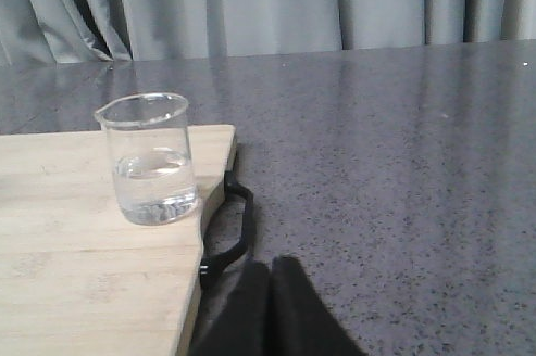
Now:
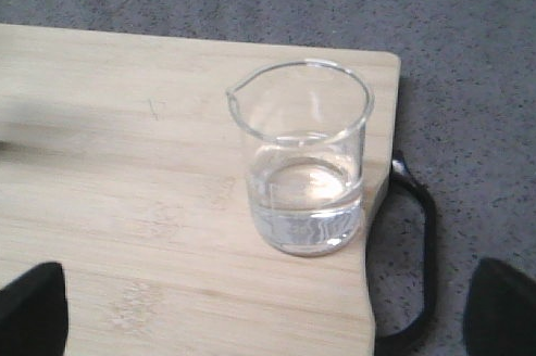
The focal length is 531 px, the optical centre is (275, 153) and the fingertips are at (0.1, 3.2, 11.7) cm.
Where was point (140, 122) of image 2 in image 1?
[35, 178]
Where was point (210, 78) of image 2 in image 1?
[92, 150]
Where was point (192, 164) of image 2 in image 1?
[76, 193]
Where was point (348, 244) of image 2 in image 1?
[188, 215]
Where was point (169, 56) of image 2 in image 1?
[59, 142]
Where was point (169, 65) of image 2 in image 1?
[59, 147]
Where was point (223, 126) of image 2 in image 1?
[101, 173]
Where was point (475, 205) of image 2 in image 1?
[285, 200]
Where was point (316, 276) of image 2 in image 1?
[165, 232]
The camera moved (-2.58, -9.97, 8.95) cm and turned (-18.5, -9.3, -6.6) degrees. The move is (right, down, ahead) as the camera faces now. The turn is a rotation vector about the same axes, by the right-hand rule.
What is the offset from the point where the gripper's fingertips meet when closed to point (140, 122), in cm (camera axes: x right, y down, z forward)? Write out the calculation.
Match in image 1: (35, 178)
Lens distortion: small
Without the rotation = (35, 178) rotated by (18.5, 9.3, 6.6) degrees = (133, -17)
Parallax in y = -17 − 122 = -139 px
Pixels from centre = -17 − 153 = -170 px
Depth = (focal length × move down − pixels from centre × move ahead) / parallax = (531 × (-9.97) − (-170) × 8.95) / (-139) = (-5294.07 − (-1521.5)) / (-139) = -3772.57 / (-139) = 27.1 cm
Right of the camera = (x − centre x) × depth / focal length = (140 − 275) × 27.1 / 531 = -6.9 cm
Down from the camera = (y − centre y) × depth / focal length = (122 − 153) × 27.1 / 531 = -1.6 cm
Offset = (right, down, depth) − fingertips = (-6.9, -1.6, 27.1) − (0.1, 3.2, 11.7) = (-7.0, -4.8, 15.4) cm
Between the fingers? no
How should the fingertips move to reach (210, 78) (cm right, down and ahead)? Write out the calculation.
Match in image 1: (92, 150)
Lens distortion: small
Without the rotation = (92, 150) rotated by (18.5, 9.3, 6.6) degrees = (188, -41)
Parallax in y = -41 − 78 = -119 px
Pixels from centre = -41 − 153 = -194 px
Depth = (focal length × move down − pixels from centre × move ahead) / parallax = (531 × (-9.97) − (-194) × 8.95) / (-119) = (-5294.07 − (-1736.3)) / (-119) = -3557.77 / (-119) = 29.9 cm
Right of the camera = (x − centre x) × depth / focal length = (210 − 275) × 29.9 / 531 = -3.7 cm
Down from the camera = (y − centre y) × depth / focal length = (78 − 153) × 29.9 / 531 = -4.2 cm
Offset = (right, down, depth) − fingertips = (-3.7, -4.2, 29.9) − (0.1, 3.2, 11.7) = (-3.8, -7.4, 18.2) cm
Between the fingers? no
